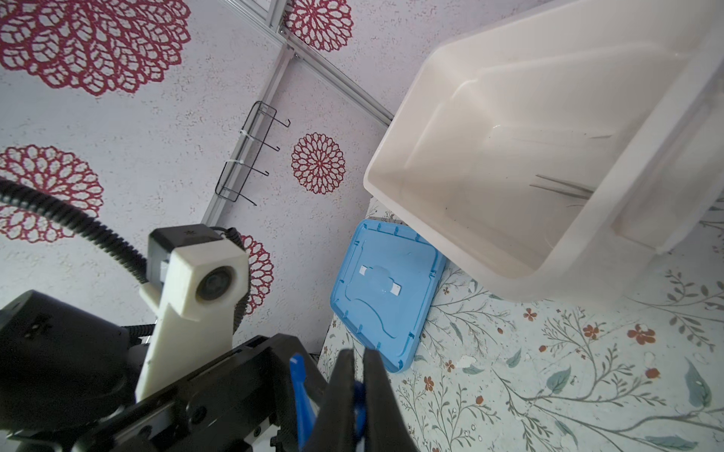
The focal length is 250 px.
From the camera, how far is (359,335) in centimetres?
55.1

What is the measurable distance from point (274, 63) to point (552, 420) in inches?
32.68

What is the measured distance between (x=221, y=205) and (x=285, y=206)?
160 millimetres

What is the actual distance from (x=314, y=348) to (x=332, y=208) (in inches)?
15.32

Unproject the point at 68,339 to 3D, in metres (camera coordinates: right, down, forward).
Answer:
(-0.173, 0.066, 0.150)

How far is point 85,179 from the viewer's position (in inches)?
19.97

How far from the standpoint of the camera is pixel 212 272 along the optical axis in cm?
12.3

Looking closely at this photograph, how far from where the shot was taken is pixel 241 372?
0.15m

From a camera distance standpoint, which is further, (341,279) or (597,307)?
(341,279)

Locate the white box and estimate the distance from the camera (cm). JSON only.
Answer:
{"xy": [451, 98], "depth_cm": 42.5}

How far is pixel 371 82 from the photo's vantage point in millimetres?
754

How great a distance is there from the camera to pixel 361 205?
82.6cm

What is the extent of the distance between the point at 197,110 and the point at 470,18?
0.62 metres

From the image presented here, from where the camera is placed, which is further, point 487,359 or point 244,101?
point 244,101

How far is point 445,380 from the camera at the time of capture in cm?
36.6

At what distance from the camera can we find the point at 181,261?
114 millimetres

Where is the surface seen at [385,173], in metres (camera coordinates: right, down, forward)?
(0.044, -0.075, 0.433)

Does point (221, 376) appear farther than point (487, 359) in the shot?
No
